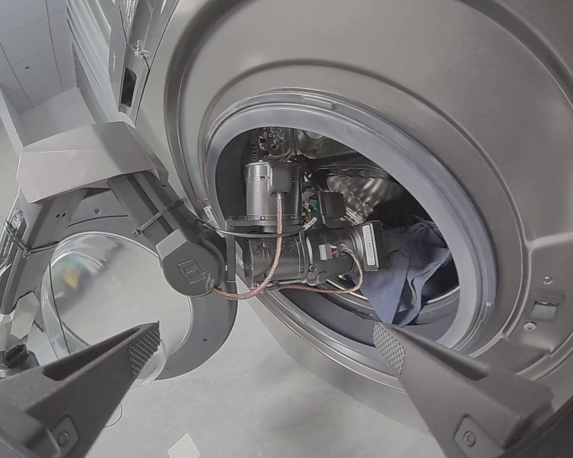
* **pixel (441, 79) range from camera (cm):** 7.3
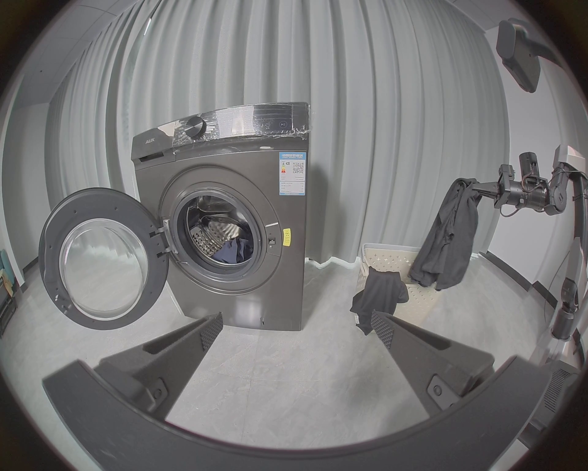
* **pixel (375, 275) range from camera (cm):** 50.0
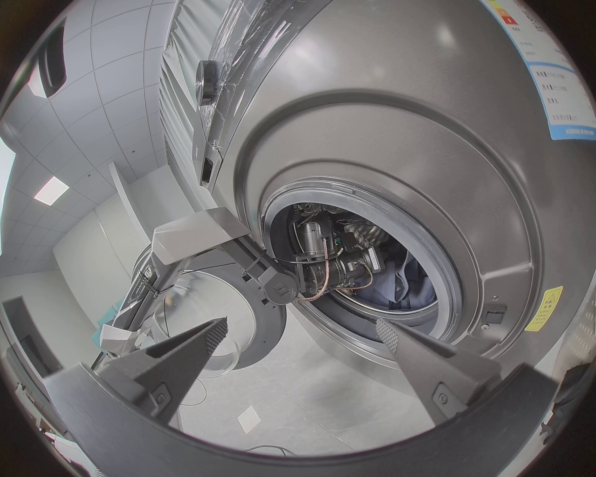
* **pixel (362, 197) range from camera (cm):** 12.1
